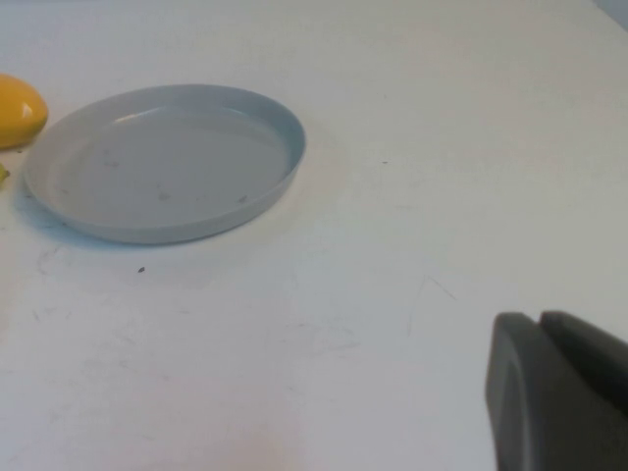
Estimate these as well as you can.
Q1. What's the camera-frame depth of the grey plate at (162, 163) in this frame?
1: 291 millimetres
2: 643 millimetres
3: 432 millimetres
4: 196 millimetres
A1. 3

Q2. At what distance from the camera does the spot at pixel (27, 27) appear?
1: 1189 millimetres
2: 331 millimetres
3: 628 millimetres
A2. 3

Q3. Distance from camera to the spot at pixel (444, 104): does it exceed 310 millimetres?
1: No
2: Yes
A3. 2

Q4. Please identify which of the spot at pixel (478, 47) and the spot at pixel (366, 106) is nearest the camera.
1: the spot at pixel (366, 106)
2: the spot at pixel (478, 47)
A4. 1

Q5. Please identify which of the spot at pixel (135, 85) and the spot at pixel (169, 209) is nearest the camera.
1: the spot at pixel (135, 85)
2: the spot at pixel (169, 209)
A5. 2

